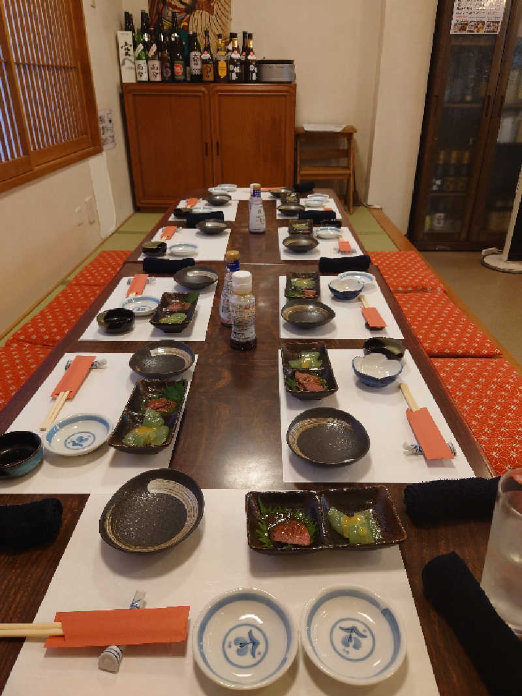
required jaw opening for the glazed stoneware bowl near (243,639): 9.4 centimeters.
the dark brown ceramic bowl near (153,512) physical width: 12.0 centimeters.
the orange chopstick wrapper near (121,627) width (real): 3.2 centimeters.
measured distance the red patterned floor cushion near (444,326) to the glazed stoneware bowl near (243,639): 103.5 centimeters.
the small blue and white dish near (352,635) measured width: 10.2 centimeters.
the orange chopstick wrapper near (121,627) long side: 13.2 centimeters.
